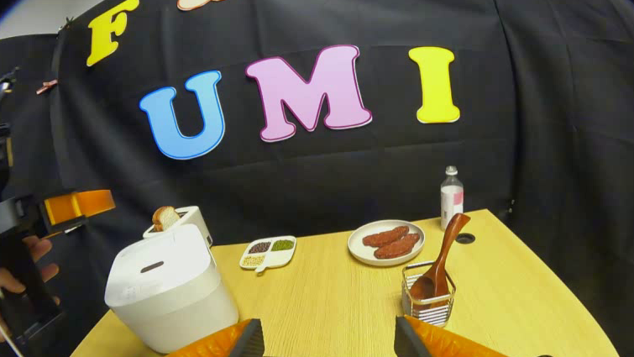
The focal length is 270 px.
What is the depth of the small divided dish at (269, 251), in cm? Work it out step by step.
Real size: about 16.4 cm
Edge pixels: (240, 260), (295, 249)
Size in the image = sqrt((295 - 240)^2 + (260 - 249)^2) = 56 px
Depth = focal length * real size / size in the image = 270 * 16.4 / 56 = 79.1 cm
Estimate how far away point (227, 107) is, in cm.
75.1
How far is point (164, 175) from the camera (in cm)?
82.0
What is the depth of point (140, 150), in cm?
78.1
